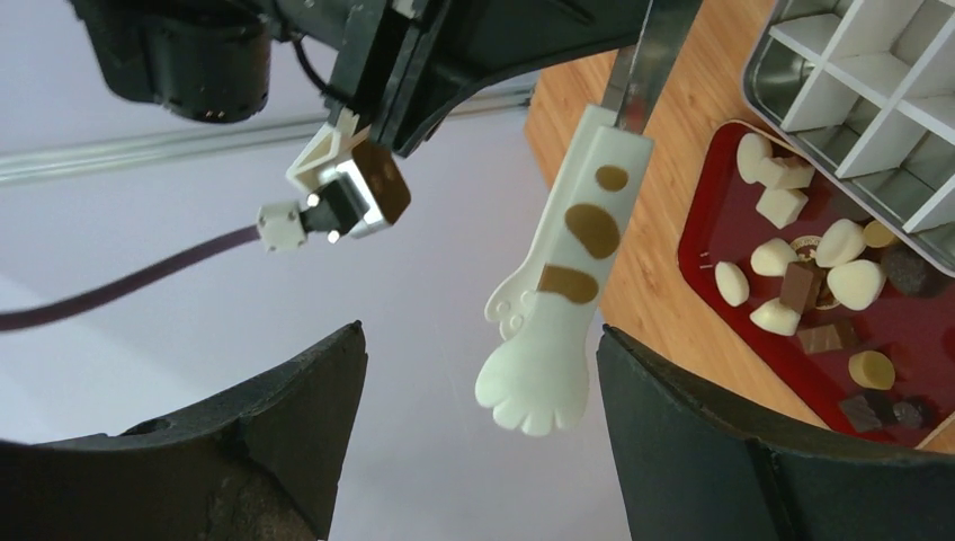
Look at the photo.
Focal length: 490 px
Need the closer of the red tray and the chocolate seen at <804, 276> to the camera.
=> the red tray
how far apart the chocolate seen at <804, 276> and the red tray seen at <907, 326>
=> around 65 millimeters
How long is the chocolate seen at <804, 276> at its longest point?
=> around 37 millimeters
